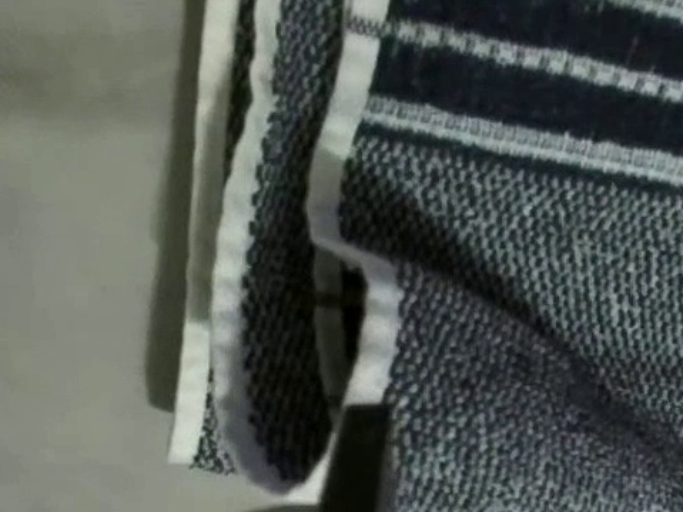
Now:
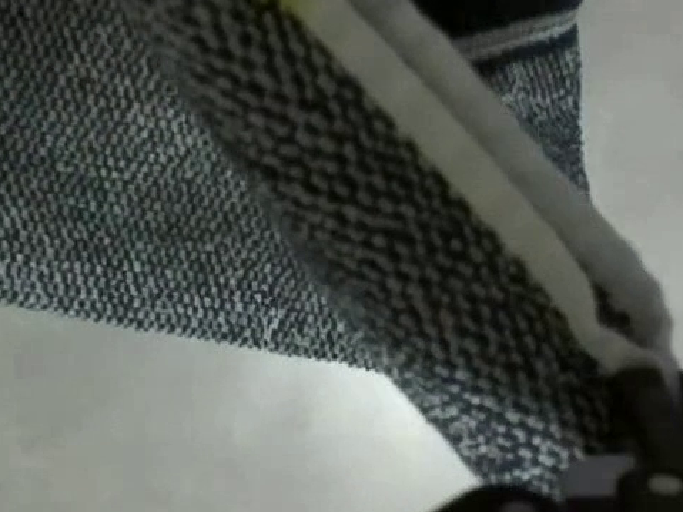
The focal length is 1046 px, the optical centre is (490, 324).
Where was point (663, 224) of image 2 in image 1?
out of view
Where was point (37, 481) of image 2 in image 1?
out of view
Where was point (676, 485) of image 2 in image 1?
on the gripper
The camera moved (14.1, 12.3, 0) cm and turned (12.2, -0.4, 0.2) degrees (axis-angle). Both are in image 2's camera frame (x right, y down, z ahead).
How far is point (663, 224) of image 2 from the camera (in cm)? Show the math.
Match in image 1: out of view, so can't triangulate
Depth ≈ 34.8 cm
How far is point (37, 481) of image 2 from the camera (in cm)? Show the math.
Match in image 1: out of view, so can't triangulate
Depth ≈ 33.7 cm
